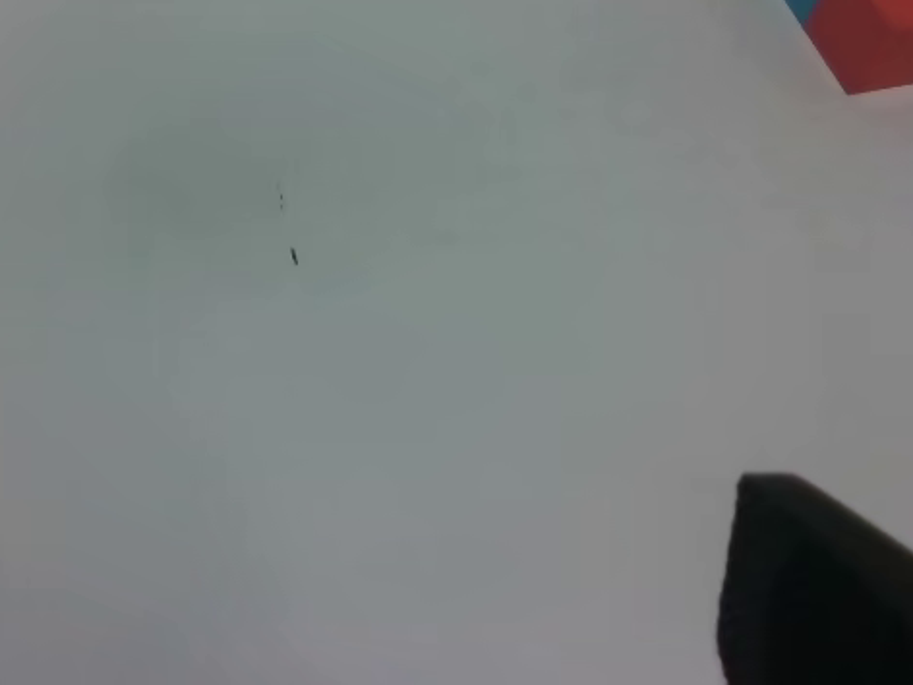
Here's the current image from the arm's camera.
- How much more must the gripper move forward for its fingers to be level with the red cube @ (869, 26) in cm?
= 34.1
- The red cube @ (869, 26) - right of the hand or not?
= yes
